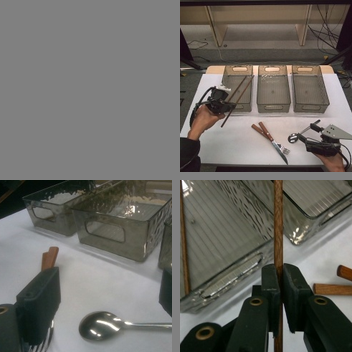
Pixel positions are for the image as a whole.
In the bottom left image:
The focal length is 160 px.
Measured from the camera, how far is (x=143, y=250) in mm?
245

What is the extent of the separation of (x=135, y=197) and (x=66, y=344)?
1.455 ft

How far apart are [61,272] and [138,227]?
14.7 centimetres

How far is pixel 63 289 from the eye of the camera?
24.7cm

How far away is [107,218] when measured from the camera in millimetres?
247

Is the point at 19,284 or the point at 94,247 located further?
the point at 94,247

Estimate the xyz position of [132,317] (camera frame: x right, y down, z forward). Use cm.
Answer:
(5.9, 6.4, 19.0)

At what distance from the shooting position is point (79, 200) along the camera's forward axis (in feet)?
1.141

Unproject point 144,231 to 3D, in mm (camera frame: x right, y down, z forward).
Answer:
(86, -51, 223)

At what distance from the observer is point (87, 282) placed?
249mm

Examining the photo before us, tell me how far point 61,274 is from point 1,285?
10.5cm

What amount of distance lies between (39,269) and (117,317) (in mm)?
169

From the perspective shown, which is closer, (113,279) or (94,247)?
(113,279)

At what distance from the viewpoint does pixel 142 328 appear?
0.178m

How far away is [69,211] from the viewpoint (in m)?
0.336

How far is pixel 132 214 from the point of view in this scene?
406 millimetres

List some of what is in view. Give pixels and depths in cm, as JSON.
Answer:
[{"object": "spoon", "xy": [102, 325], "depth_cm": 18.8}]

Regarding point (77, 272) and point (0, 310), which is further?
point (77, 272)
